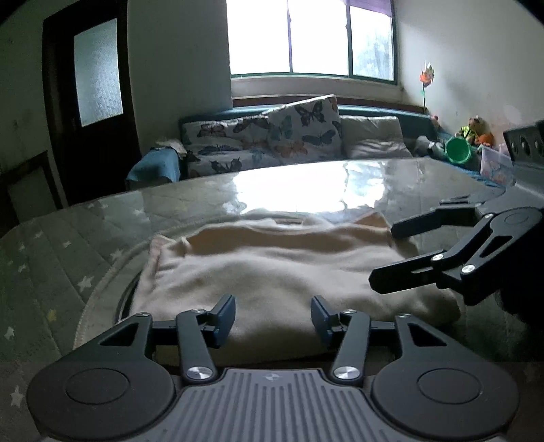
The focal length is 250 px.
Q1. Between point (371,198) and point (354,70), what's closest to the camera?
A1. point (371,198)

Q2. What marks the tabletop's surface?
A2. Small light speckles

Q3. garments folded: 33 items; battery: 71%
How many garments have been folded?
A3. 33 items have been folded.

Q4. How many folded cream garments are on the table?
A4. There is one folded cream garment on the table.

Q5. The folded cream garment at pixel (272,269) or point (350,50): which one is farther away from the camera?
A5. point (350,50)

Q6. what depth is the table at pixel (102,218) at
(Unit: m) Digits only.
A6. 0.366

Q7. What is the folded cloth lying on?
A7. A dark speckled tabletop

